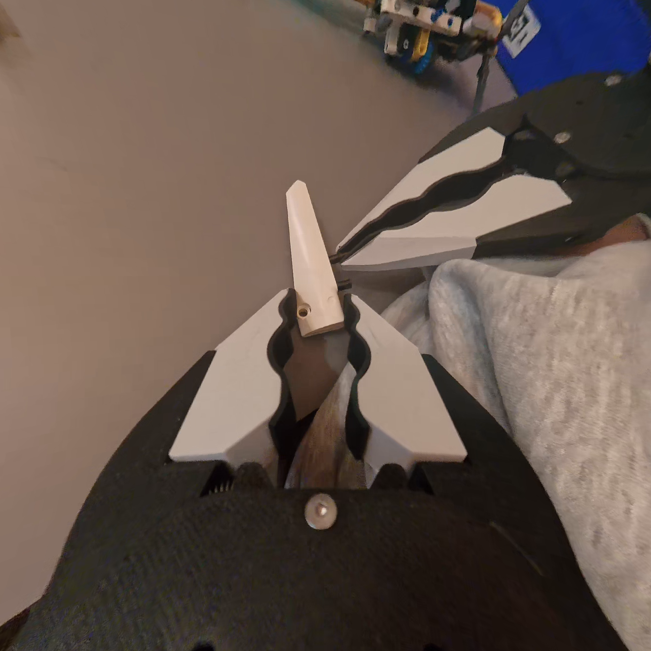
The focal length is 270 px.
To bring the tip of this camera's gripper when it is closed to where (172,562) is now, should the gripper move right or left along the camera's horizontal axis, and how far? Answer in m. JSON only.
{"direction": "left", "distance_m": 0.025}

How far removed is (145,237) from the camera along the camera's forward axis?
0.421ft

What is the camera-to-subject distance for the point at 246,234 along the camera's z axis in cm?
15.1

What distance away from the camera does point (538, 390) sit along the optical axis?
68 mm

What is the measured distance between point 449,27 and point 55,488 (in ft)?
1.245

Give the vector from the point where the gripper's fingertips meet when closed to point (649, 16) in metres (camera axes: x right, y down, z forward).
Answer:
(0.332, -0.302, 0.127)

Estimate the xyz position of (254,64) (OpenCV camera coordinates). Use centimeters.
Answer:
(-4.7, -17.1, 17.9)

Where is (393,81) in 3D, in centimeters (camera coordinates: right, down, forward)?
(6.0, -21.6, 24.2)

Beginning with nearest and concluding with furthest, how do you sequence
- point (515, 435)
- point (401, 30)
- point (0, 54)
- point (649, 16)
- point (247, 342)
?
point (515, 435) → point (247, 342) → point (0, 54) → point (401, 30) → point (649, 16)

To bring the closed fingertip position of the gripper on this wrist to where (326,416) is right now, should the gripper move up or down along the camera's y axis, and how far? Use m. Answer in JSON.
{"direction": "down", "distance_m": 0.059}

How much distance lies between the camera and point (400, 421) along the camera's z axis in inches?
2.81

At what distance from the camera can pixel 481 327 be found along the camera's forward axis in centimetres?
10.1

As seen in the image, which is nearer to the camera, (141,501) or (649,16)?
(141,501)

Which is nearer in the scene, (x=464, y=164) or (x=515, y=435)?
(x=515, y=435)

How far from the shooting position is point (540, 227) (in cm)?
11.6

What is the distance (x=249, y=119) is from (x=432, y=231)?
13.3 cm

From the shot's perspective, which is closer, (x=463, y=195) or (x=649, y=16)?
(x=463, y=195)

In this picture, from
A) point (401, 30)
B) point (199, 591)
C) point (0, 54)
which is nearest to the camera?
point (199, 591)

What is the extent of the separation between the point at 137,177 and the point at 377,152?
0.542ft

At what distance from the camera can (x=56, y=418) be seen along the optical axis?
10.2 cm

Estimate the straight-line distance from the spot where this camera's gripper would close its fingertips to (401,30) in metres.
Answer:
0.249

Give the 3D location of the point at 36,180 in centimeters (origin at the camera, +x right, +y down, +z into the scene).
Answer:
(-12.2, -6.1, 11.5)

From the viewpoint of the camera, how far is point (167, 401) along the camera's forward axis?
76 millimetres

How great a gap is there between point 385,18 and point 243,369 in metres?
0.300

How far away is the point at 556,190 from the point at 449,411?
4.59 inches

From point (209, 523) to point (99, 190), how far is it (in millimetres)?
148

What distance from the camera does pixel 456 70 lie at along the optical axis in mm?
295
